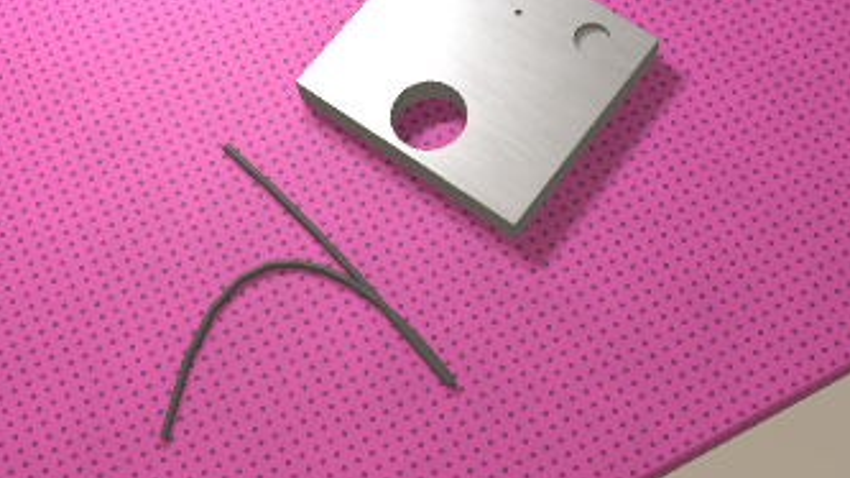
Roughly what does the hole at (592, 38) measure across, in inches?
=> 1.0 in.
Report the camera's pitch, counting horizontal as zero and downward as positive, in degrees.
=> 67 deg.
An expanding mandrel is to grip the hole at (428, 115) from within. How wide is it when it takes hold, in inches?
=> 2.1 in.
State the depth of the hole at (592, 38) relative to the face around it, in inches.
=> 0.2 in.
